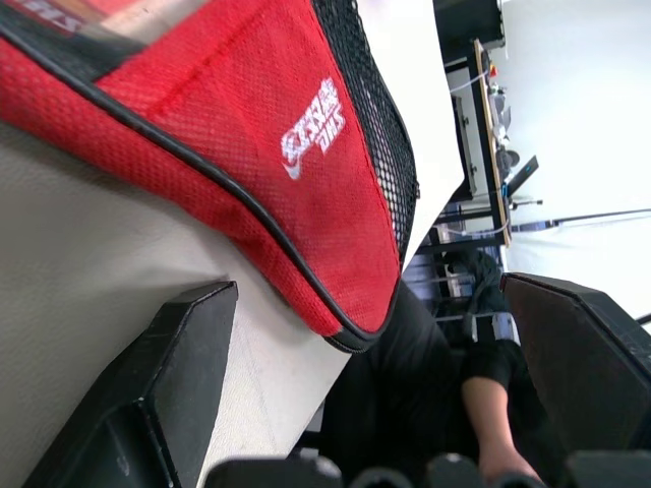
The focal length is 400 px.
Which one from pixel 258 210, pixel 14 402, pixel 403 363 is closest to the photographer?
pixel 14 402

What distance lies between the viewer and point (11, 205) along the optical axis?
69 mm

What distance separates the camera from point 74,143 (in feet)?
0.227

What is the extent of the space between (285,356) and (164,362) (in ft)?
0.251

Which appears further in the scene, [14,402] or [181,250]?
[181,250]

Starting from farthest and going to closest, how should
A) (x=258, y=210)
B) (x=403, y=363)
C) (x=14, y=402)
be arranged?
1. (x=403, y=363)
2. (x=258, y=210)
3. (x=14, y=402)

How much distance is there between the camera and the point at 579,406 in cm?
7.2

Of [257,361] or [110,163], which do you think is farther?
[257,361]

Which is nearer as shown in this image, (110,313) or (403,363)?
(110,313)

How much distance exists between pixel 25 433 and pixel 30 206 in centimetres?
4.0

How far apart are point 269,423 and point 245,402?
0.59 inches

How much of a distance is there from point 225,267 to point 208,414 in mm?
40

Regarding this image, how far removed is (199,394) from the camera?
7.6 cm

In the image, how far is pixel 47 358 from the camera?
7.4cm

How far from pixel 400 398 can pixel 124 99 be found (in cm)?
87.1

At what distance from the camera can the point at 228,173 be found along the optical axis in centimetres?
8.6

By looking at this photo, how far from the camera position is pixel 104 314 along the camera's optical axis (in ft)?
0.273

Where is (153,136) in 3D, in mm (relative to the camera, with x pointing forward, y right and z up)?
(72, -31, 20)

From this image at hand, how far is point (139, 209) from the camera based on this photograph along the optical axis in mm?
88

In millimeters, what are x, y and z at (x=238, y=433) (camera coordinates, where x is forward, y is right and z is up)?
(112, -24, -53)

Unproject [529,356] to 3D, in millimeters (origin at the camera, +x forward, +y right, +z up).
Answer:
(92, 47, -26)

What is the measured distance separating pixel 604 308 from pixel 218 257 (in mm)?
87

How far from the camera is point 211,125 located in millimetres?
82
